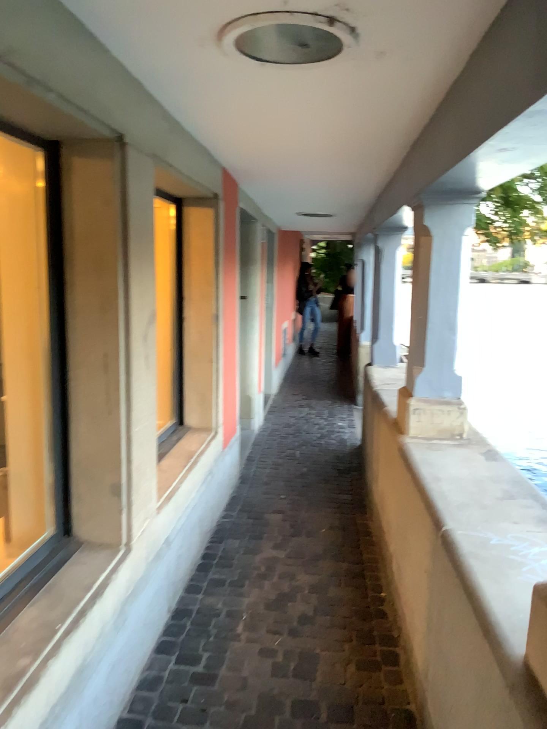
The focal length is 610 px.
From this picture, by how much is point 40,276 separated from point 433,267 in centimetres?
172

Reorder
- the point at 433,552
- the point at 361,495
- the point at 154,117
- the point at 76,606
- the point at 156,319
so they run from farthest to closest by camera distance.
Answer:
1. the point at 361,495
2. the point at 156,319
3. the point at 154,117
4. the point at 433,552
5. the point at 76,606

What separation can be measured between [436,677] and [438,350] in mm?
1457

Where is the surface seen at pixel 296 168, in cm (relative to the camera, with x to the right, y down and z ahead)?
(14, -113, 364)

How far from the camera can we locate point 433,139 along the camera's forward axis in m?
2.29

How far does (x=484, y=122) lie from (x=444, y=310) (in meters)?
1.25

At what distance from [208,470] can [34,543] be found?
137 cm

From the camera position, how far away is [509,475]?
88.7 inches

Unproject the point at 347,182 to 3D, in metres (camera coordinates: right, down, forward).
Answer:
(0.51, -1.19, 4.13)

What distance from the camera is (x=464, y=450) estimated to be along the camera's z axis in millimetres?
2604

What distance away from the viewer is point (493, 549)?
1668 mm

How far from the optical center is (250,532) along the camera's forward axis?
3.37 metres

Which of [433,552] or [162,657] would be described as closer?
[433,552]

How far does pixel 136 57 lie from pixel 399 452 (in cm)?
196

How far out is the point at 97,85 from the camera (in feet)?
5.56

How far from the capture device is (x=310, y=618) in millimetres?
2564

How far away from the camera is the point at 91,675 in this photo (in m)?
1.73

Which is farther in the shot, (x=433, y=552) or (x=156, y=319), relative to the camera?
(x=156, y=319)

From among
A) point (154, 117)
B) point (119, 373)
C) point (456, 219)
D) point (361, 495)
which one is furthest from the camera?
point (361, 495)

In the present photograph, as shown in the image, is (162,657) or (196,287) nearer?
(162,657)

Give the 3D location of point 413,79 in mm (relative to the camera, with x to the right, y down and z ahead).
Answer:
(469, -922, 2016)

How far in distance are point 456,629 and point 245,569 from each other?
1.47 m

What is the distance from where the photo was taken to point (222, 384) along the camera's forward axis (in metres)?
3.85
